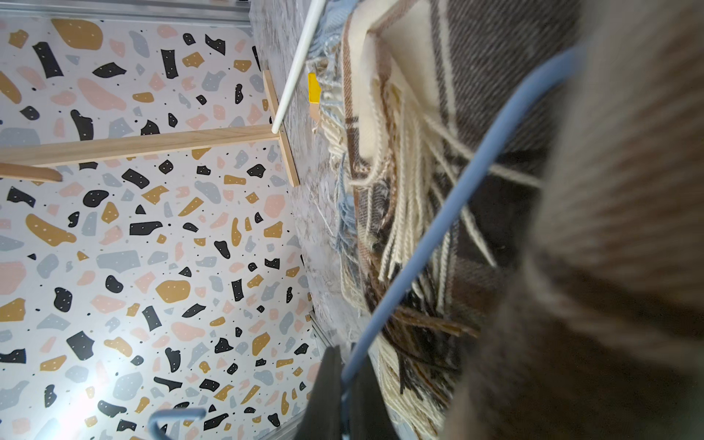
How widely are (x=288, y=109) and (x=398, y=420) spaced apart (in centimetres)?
50.6

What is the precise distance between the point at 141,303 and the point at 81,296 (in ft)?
0.330

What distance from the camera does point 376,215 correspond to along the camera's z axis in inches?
7.27

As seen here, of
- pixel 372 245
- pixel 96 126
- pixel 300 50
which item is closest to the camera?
pixel 372 245

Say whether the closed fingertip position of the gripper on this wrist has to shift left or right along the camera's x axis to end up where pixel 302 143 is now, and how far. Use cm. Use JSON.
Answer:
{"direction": "left", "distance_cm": 7.8}

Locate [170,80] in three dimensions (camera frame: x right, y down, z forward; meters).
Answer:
(-0.374, -0.274, 0.523)

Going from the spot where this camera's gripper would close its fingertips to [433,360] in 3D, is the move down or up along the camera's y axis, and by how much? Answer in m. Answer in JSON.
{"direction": "down", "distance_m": 0.044}

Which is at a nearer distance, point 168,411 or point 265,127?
point 265,127

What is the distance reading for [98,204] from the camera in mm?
501

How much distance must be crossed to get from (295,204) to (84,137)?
1.370ft

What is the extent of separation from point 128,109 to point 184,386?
23.86 inches

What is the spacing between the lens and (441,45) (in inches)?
4.67

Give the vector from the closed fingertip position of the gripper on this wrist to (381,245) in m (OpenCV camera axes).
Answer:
(0.025, -0.032, 0.088)

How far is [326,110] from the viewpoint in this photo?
0.251 metres

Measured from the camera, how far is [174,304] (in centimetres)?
58.2

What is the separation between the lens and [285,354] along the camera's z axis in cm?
71.9

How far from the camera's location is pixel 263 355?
2.259ft

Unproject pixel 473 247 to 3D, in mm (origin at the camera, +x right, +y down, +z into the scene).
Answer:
(68, 15, 132)

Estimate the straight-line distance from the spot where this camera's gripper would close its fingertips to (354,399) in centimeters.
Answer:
2.5

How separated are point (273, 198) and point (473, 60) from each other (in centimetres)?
59.6

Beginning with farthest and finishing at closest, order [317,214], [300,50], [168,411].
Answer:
[168,411], [317,214], [300,50]

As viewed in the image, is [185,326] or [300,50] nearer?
[300,50]

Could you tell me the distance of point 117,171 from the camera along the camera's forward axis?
1.663 feet

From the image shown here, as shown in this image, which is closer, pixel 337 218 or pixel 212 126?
pixel 337 218

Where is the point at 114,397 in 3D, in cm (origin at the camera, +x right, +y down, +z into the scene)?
(-51.8, 37.2, 55.0)

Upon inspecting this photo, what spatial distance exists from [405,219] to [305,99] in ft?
0.954

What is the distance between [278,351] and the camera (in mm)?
708
